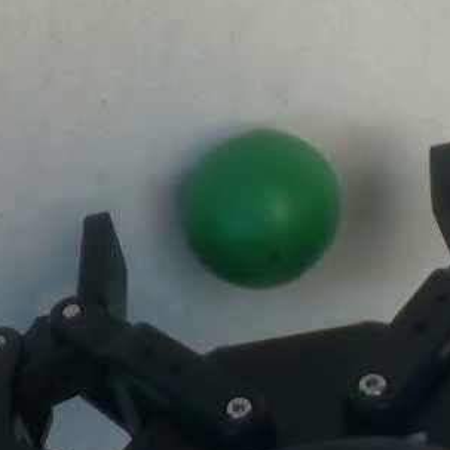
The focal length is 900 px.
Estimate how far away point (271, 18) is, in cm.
24.1
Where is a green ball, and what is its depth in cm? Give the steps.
Position in the image: (262, 211)
Edge pixels: (262, 131), (262, 287)
Apparent span = 287 - 131 = 156 px
True span ≈ 4.2 cm
Distance = focal length · true span / apparent span = 900 · 4.2 / 156 = 24.2 cm
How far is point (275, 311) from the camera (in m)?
0.299
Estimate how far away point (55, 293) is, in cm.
29.0
